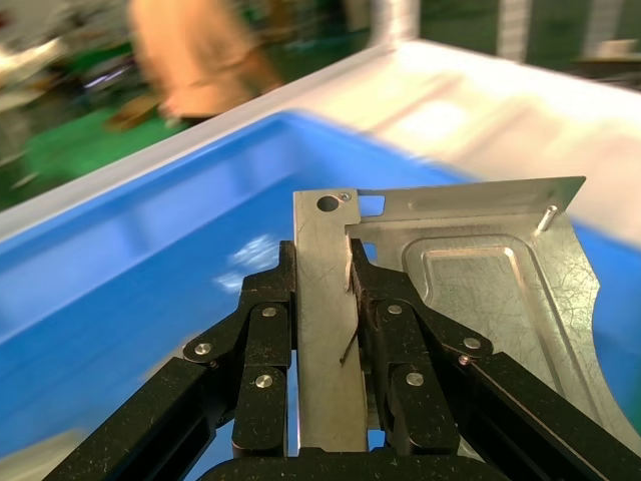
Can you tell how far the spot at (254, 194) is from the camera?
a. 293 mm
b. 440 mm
b. 440 mm
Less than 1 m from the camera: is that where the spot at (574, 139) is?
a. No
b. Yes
b. Yes
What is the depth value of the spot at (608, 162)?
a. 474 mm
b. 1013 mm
a. 474 mm
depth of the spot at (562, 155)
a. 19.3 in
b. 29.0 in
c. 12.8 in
a. 19.3 in
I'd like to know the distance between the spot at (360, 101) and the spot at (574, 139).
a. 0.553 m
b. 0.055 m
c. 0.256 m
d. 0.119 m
c. 0.256 m
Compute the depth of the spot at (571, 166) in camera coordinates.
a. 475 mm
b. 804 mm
a. 475 mm
